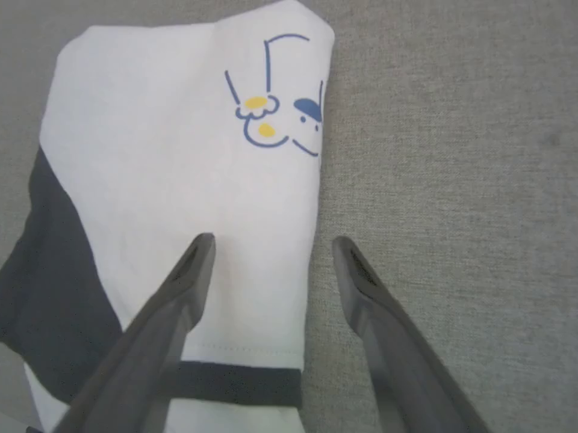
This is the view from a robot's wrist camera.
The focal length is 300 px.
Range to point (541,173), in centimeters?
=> 12.6
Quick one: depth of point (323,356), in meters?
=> 0.135
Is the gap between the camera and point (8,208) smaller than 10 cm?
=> No
